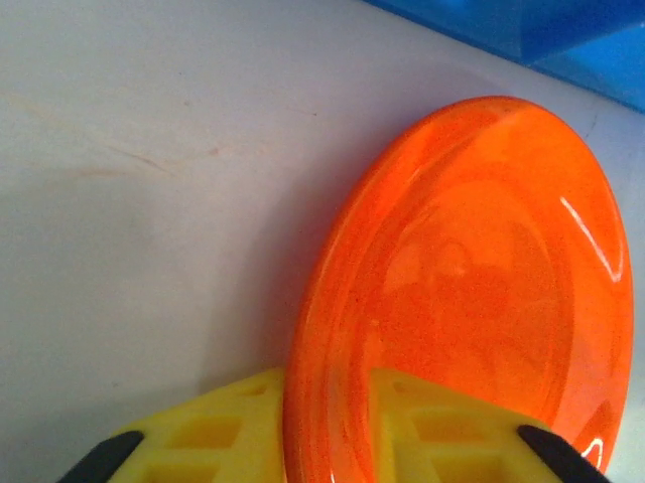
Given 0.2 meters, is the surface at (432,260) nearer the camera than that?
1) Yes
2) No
1
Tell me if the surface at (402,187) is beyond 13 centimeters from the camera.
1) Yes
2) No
2
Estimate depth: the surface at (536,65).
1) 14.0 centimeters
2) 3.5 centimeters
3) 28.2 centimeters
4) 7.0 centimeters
1
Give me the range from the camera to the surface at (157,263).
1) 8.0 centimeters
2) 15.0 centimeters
1
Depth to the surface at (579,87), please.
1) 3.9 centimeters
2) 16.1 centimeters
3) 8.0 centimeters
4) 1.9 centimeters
2
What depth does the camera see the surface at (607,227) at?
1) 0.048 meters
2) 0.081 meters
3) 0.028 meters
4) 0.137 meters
4
